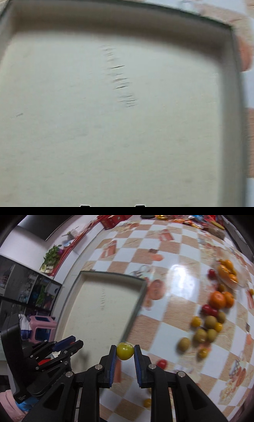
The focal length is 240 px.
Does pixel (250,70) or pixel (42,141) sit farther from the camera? Pixel (250,70).
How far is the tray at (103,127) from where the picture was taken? 7.1 inches.
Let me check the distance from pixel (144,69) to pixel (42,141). 4.1 inches.
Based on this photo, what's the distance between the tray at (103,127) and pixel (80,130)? 0.7 inches.
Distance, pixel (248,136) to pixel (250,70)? 2.9 inches.
